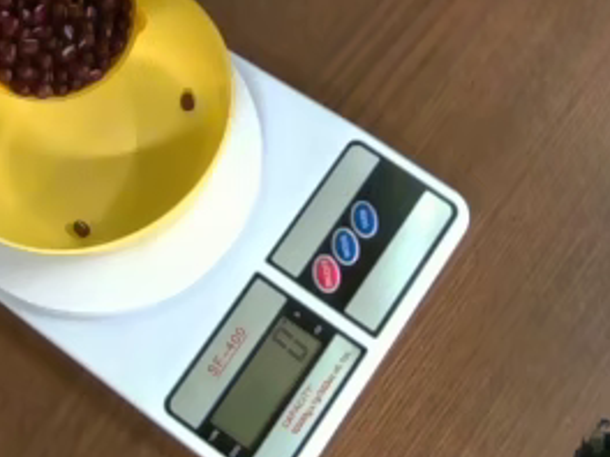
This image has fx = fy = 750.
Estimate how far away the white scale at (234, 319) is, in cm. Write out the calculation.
True size ~ 15.1 cm
Opposite edges: (99, 378), (296, 93)
Size in the image = sqrt((296 - 99)**2 + (378 - 93)**2) = 346 px
Distance = focal length * true size / size in the image = 750 * 15.1 / 346 = 32.7 cm
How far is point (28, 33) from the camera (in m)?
0.246
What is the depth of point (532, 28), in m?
0.365
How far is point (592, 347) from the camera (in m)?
0.315
